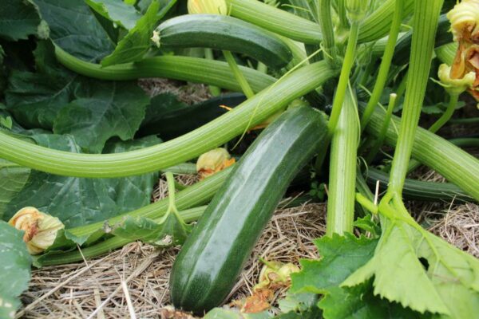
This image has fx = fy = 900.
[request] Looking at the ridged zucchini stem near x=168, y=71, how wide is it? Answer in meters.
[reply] 0.026 m.
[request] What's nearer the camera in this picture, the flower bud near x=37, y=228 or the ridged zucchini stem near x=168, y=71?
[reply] The flower bud.
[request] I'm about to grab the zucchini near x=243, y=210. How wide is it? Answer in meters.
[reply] 0.056 m.
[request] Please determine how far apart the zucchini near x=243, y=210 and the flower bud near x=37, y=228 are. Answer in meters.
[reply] 0.222 m.
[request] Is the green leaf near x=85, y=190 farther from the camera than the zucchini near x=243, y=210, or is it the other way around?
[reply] The green leaf.
